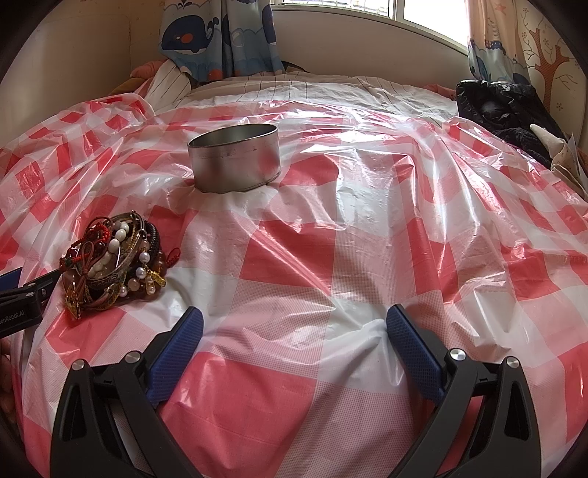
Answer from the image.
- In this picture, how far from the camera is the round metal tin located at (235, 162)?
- 18.9 cm
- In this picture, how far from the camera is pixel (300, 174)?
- 21.7 cm
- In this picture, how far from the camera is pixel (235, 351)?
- 9.3 cm
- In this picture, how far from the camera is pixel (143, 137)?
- 28.0 cm
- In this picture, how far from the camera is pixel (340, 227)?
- 15.6 cm
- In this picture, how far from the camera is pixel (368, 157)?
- 21.2 cm
